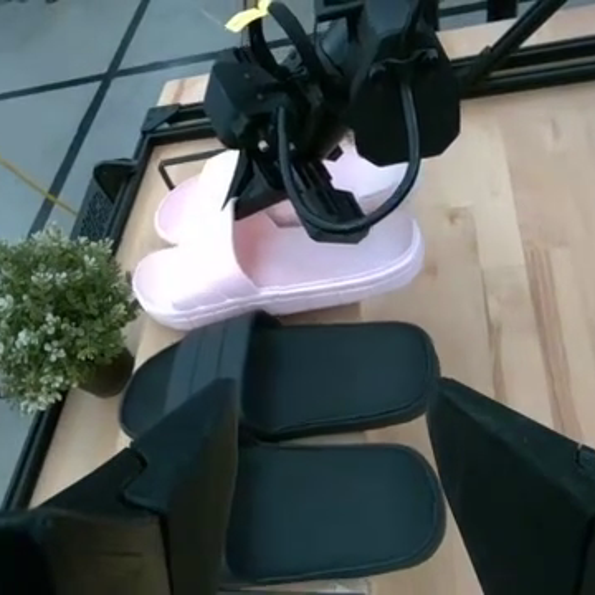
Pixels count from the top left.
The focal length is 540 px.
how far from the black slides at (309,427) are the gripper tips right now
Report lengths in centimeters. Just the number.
26
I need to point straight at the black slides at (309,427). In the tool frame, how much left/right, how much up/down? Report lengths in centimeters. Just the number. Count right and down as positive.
[1, 15]
